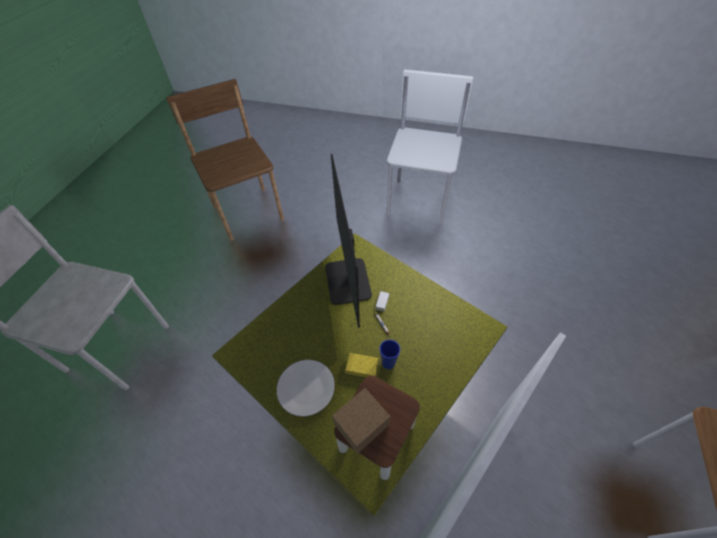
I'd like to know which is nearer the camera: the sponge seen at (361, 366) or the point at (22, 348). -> sponge seen at (361, 366)
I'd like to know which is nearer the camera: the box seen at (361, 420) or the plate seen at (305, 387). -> box
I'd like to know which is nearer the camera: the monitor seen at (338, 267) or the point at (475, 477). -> point at (475, 477)
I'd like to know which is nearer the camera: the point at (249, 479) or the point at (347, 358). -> point at (347, 358)
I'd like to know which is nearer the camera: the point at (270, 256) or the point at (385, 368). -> point at (385, 368)
